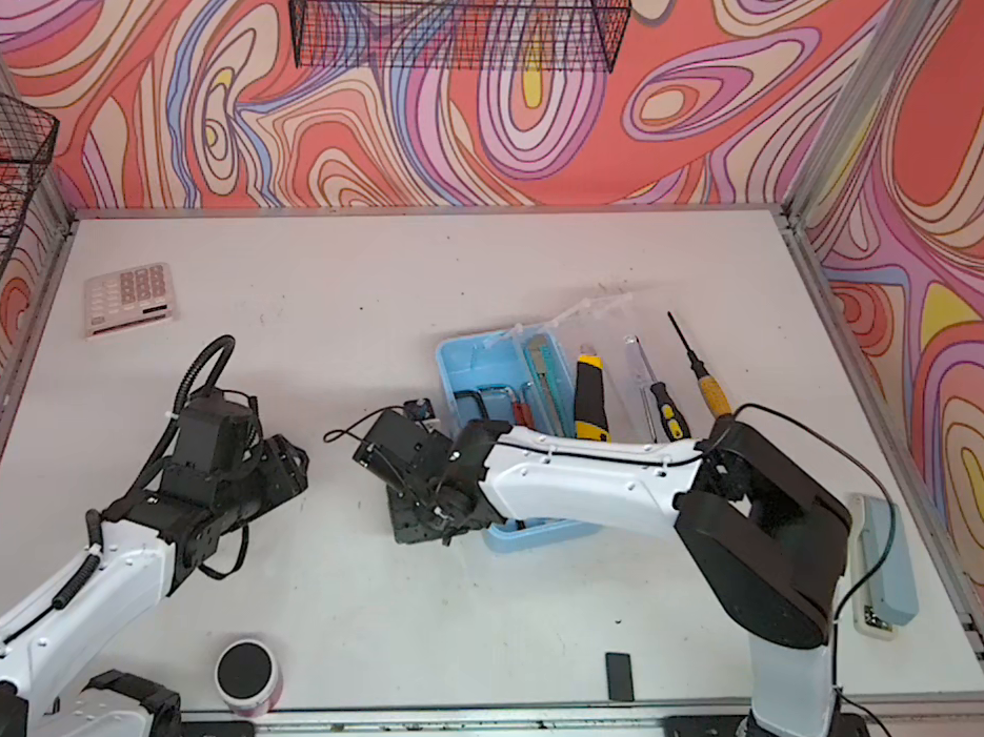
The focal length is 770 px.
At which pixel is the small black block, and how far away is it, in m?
(620, 679), 0.795 m
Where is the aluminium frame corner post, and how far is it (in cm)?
(875, 94), 108.9 cm
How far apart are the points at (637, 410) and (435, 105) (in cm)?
53.8
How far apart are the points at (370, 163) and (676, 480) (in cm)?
80.5
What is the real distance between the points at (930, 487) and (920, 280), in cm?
26.4
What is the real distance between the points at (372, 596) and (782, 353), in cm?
65.3
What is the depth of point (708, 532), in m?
0.47
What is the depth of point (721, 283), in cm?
116.0
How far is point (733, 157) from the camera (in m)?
1.22
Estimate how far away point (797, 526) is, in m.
0.51
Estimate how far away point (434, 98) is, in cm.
113.3
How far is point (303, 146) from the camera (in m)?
1.19
